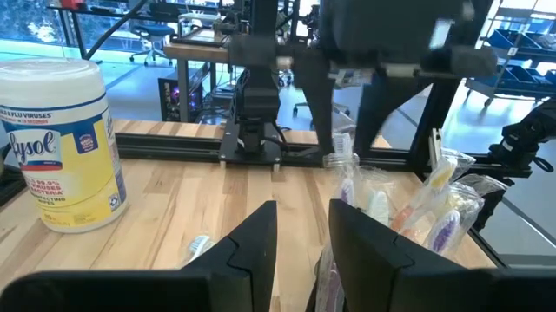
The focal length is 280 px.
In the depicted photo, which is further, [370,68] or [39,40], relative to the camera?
[39,40]

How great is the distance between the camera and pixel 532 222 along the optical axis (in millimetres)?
1903

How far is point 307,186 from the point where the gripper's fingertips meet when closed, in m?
0.428

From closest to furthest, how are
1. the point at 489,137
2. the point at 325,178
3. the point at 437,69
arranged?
the point at 437,69 → the point at 325,178 → the point at 489,137

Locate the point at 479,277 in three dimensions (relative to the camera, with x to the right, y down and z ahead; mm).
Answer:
(27, 16, 38)

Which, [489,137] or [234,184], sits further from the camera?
[489,137]

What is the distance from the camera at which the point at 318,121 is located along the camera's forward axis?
0.212 metres

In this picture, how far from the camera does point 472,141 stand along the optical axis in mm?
2841

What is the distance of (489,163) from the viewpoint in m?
0.663

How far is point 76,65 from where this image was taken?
1.077 feet

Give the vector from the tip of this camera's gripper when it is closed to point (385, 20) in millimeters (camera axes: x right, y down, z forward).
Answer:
(40, -85, 24)

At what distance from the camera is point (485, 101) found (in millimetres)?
3822

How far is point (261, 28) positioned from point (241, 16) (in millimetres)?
1551

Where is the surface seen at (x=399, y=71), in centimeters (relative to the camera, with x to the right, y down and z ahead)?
(8.4, -6.2, 19.7)

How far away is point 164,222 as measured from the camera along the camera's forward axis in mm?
416

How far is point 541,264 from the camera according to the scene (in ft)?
5.217

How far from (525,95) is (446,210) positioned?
4.679m

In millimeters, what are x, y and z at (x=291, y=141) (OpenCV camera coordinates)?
(28, -41, 681)

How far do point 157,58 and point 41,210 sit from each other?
13.360ft

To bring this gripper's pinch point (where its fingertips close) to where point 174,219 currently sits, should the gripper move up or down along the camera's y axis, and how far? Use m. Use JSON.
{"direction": "down", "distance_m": 0.073}

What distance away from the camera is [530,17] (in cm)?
344.7

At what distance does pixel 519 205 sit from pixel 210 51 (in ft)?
7.930

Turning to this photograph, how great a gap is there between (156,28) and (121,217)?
394.2cm

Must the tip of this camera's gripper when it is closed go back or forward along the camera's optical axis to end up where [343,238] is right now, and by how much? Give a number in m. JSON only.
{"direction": "back", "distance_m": 0.022}

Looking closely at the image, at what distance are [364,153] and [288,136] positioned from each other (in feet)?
1.594

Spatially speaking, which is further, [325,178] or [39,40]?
[39,40]

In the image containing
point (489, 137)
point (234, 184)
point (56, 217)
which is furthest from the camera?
point (489, 137)
